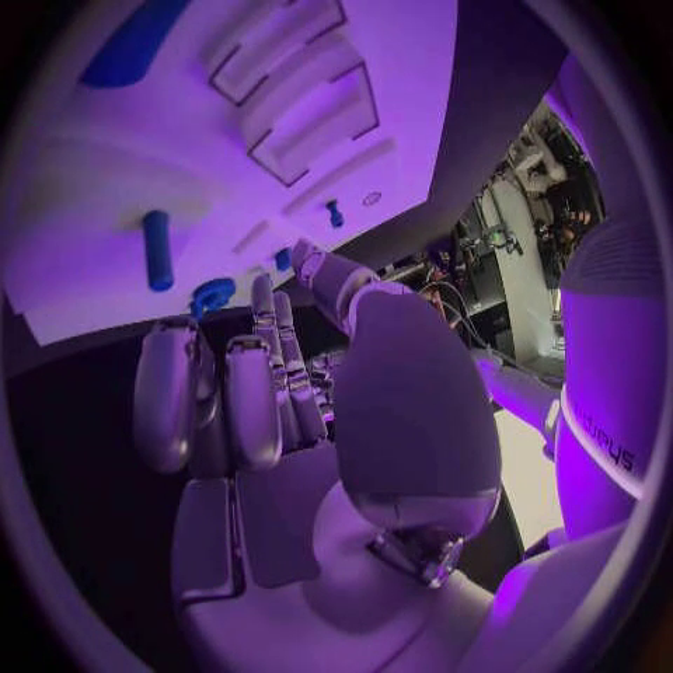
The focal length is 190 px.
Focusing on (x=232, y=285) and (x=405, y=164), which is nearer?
(x=405, y=164)

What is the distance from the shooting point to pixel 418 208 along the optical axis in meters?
0.271

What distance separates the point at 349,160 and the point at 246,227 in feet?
0.347

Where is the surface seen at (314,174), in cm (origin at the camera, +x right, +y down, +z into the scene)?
(-1.3, -10.5, 13.1)

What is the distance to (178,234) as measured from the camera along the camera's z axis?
115 mm

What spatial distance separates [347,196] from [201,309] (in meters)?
0.235

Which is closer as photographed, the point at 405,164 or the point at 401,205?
the point at 405,164

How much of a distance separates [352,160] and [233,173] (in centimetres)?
9.2

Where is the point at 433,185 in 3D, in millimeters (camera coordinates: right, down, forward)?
(146, -170, 211)

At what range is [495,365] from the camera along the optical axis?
388mm

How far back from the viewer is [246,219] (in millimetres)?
147

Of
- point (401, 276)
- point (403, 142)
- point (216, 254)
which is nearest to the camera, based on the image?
point (403, 142)

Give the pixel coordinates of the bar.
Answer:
(135, 44)

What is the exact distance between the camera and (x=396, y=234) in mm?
366

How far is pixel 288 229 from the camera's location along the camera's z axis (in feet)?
0.620

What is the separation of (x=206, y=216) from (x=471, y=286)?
157.4 cm

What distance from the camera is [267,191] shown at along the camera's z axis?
0.422 feet

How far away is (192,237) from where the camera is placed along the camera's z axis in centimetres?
12.8
